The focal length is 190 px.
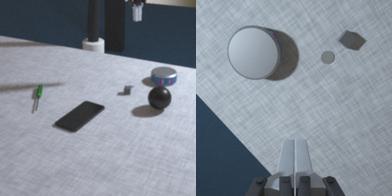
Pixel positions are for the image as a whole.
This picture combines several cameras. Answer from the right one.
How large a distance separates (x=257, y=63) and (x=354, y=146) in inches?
9.79

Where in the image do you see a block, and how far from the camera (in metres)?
(346, 39), 0.300 metres

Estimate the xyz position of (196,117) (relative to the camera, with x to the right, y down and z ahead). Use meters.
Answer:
(-0.653, 0.131, 1.290)

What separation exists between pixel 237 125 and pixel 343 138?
0.212m

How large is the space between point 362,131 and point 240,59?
26.2cm

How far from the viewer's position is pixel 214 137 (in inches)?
52.53

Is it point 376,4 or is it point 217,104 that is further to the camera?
point 217,104

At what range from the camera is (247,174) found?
1422 millimetres

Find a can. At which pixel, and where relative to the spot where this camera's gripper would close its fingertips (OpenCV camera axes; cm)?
(254, 52), offset (-6.2, -11.2, 13.7)

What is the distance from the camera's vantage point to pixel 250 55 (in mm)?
299

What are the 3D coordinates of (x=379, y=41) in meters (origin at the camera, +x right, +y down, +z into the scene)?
(0.144, -0.094, 0.319)

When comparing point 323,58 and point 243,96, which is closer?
point 323,58

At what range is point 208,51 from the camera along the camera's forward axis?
1.101 feet

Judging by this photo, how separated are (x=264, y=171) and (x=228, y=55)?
126.7 centimetres

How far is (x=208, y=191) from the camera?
148.5 cm

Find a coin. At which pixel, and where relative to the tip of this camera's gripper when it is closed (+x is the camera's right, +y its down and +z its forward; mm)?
(327, 57), offset (57, -112, 168)

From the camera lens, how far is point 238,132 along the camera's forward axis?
1.256 ft

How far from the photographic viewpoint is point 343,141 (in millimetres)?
381

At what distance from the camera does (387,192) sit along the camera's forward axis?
416mm
